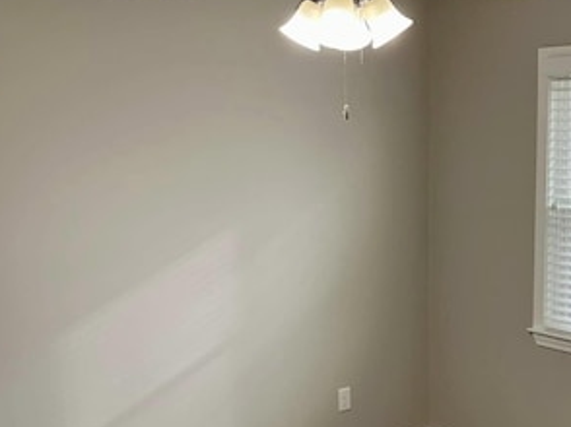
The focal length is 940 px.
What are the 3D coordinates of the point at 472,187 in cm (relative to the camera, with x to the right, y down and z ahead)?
(90, -12, 455)

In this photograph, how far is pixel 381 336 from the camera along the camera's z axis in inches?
186

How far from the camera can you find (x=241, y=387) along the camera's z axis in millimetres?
4270

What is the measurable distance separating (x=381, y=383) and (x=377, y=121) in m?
1.32

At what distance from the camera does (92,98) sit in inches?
147

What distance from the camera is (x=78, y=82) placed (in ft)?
12.2

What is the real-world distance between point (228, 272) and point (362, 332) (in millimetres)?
863

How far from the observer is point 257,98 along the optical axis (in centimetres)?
418

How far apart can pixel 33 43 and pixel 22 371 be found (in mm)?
1263

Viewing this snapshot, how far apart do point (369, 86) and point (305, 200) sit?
0.64 m

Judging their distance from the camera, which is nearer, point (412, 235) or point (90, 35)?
point (90, 35)

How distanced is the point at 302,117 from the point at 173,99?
26.1 inches

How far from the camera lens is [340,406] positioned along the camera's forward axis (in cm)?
462

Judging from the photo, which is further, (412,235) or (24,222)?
(412,235)

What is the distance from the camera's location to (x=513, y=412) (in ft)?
14.8

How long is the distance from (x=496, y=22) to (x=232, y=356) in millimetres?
1925

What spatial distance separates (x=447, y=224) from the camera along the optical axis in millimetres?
4717

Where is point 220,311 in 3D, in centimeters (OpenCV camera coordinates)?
(-29, 44, 417)

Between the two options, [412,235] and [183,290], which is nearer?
[183,290]

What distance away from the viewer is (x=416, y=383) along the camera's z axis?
4.90m

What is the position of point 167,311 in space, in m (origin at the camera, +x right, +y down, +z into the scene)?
(-0.50, 0.42, 4.02)
